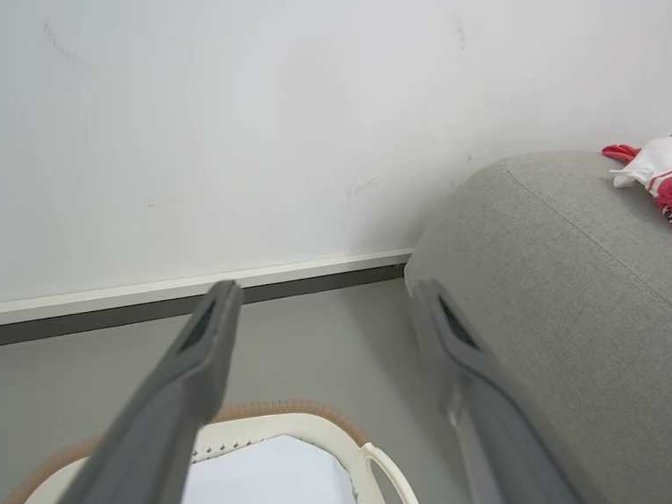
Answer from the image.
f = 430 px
Q: Would you say point 362,397 is behind point 491,262, depth-wise, from the camera's view? True or false?
A: True
Q: For this image, is the camera closer to point 627,334 or not, when compared with point 449,346? True or false?
A: False
Q: From the camera, how far is point 193,358? Measure in centimeters. A rough figure will do.
A: About 8 centimeters
Q: For this image, determine the depth of point 543,158. Measure in centimeters. A rough figure will do.
A: About 54 centimeters
Q: Give me the range from the camera to point 668,181. Measure in centimeters. A rough figure will do.
A: About 42 centimeters
